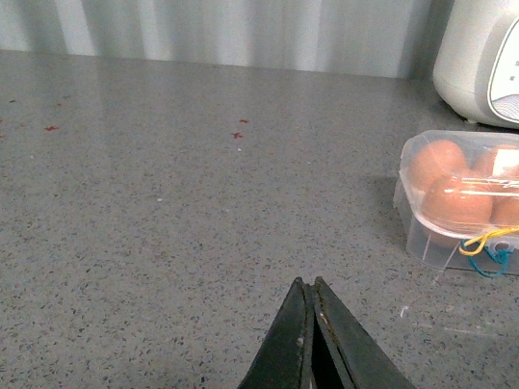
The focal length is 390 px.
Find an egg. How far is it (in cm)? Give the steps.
Pixel: (440, 157)
Edges: (410, 177), (459, 148)
Span in the image = √((459 - 410)² + (177 - 148)²) = 57 px
Real span ≈ 4.2 cm
Depth = focal length · real span / span in the image = 390 · 4.2 / 57 = 28.7 cm
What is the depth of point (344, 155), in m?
0.410
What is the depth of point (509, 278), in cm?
25.6
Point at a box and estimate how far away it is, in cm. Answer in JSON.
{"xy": [490, 188], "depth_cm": 23.4}
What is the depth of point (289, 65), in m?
0.727
